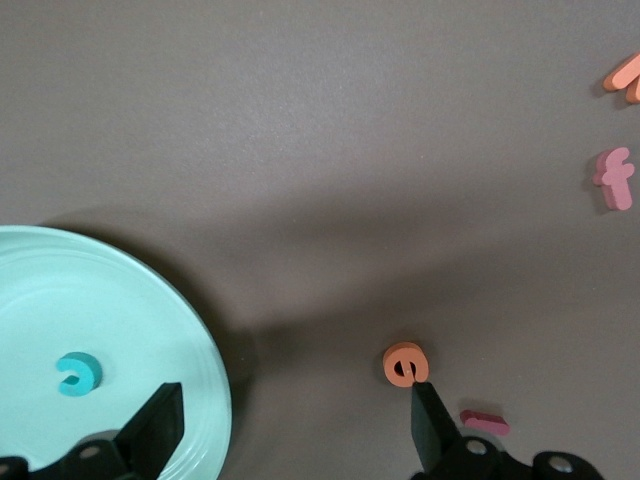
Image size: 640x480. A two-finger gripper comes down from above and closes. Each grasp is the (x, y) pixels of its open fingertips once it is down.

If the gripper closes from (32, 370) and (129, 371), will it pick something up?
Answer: Yes

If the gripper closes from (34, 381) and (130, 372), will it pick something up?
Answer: Yes

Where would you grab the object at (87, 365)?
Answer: [[45, 376], [117, 368]]

